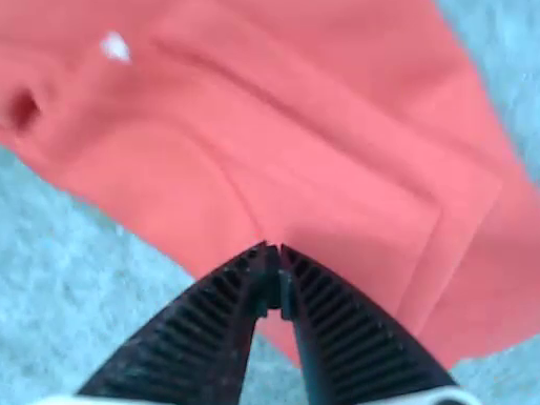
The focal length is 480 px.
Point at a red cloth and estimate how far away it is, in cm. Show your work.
Pixel: (297, 102)
Edges: (20, 156), (514, 156)
Size in the image = 514 - 20 = 494 px
True size ≈ 16.4 cm
Distance from the camera = focal length · true size / size in the image = 480 · 16.4 / 494 = 15.9 cm
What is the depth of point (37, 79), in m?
0.150
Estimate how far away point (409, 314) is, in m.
0.176
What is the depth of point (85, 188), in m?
0.158
